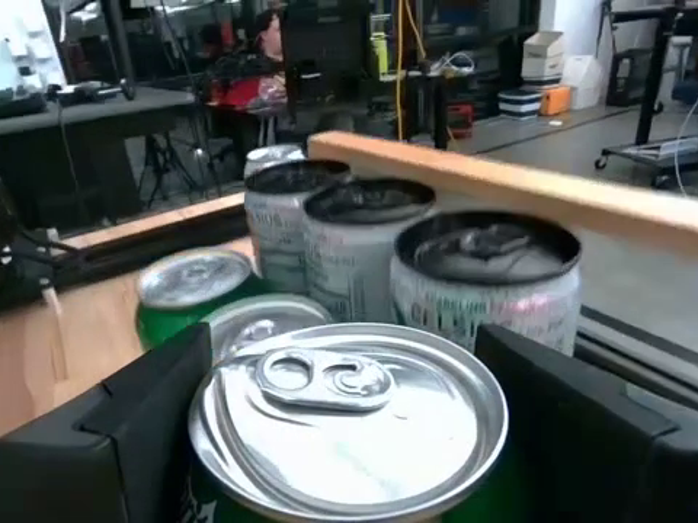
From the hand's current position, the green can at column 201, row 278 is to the left.
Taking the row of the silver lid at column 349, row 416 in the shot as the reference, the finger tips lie above it.
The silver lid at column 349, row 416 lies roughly 3.1 centimeters from the fingertips.
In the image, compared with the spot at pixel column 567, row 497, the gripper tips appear higher.
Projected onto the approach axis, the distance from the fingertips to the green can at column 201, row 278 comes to 10.4 centimeters.
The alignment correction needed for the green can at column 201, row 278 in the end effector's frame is 6.1 centimeters left and 2.8 centimeters down.
